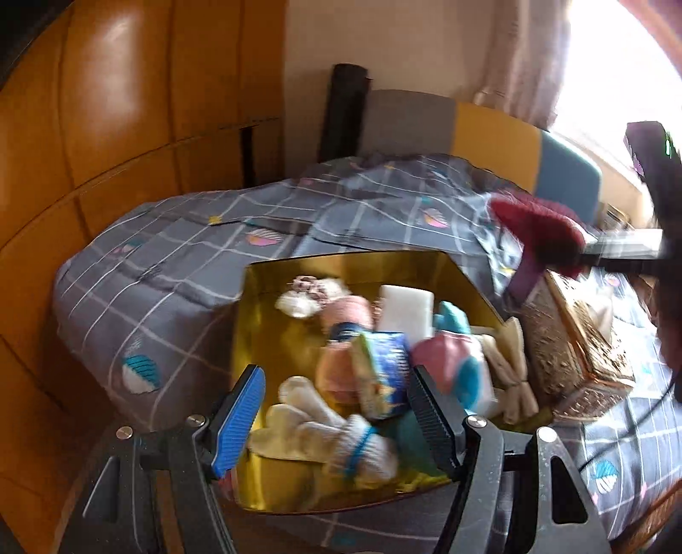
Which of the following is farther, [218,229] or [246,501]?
[218,229]

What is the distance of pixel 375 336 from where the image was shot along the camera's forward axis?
0.717ft

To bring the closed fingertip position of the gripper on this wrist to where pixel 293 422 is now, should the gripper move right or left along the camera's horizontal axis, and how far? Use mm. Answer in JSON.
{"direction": "left", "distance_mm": 32}

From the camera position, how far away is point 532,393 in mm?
183

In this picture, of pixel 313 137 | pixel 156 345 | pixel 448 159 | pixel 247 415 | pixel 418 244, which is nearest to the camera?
pixel 247 415

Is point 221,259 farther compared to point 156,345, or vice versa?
point 221,259

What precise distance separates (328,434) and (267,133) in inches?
52.40

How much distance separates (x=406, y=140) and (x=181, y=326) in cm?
99.7

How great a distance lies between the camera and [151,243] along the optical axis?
45.0cm

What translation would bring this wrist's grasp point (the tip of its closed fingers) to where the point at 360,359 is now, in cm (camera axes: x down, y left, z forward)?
(1.6, -2.1, 7.7)

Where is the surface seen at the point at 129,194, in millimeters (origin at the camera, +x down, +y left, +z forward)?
(-301, 596, 544)

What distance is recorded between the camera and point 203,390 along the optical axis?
0.236 meters

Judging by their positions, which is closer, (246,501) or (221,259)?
(246,501)

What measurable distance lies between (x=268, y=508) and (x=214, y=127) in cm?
109.8

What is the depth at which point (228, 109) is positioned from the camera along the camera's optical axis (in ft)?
2.590

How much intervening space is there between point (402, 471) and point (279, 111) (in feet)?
4.939

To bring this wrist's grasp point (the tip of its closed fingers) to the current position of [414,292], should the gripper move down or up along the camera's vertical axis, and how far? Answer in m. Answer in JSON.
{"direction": "up", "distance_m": 0.041}

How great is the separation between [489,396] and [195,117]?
1.064 m

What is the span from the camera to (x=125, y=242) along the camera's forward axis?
0.459 meters

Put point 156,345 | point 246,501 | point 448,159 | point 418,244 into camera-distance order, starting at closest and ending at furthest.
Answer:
point 246,501 < point 156,345 < point 418,244 < point 448,159

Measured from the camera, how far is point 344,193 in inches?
23.76

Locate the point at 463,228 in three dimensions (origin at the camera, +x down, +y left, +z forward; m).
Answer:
(-0.158, -0.296, 0.535)

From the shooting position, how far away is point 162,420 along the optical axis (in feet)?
0.684

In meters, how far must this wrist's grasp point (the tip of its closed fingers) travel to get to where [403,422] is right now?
0.090

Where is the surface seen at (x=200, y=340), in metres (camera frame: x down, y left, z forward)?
(0.051, 0.160, 0.281)

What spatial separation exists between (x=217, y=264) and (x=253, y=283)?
0.408 ft

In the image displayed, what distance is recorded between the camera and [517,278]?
1.139 ft
